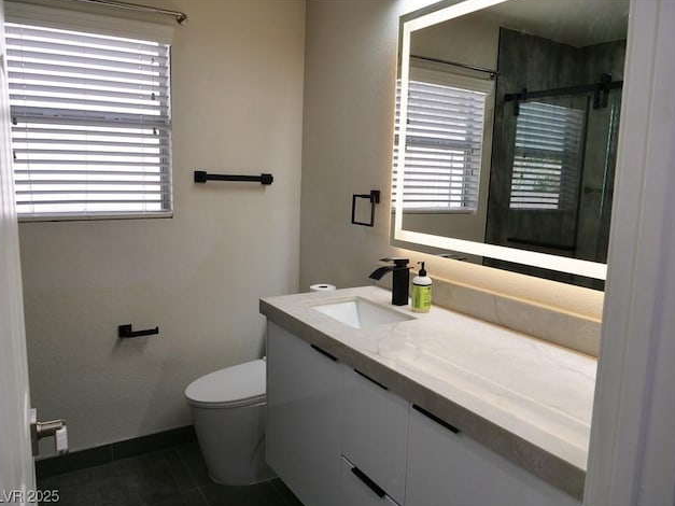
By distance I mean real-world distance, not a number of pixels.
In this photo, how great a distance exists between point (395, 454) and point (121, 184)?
1.74 m

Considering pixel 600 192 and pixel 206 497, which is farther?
pixel 206 497

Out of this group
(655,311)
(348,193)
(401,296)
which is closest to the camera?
(655,311)

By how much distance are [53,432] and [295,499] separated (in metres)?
1.56

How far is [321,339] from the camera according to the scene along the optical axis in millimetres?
1591

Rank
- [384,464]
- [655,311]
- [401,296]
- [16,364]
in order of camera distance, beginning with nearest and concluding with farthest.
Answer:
[655,311], [16,364], [384,464], [401,296]

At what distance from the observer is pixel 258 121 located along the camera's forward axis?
2.62 meters

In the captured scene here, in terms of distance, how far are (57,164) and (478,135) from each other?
174cm

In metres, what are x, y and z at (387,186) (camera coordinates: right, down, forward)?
(0.21, -0.28, 2.20)

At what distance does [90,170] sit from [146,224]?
332 millimetres

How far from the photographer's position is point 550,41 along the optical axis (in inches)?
60.8

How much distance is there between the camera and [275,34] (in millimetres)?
2610

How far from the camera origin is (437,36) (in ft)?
6.32

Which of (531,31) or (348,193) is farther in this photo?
(348,193)

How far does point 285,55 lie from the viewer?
2.66m

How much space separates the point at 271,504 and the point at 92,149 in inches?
68.2

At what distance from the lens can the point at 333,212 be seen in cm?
255

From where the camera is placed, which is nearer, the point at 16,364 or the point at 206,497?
the point at 16,364

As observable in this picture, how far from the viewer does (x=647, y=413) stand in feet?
1.58

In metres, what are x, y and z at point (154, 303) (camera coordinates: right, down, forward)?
(-0.88, 0.24, 2.49)

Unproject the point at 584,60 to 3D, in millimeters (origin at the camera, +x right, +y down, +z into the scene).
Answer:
(683, -532, 1440)

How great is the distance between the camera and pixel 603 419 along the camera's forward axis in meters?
0.52

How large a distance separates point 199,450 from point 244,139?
62.3 inches
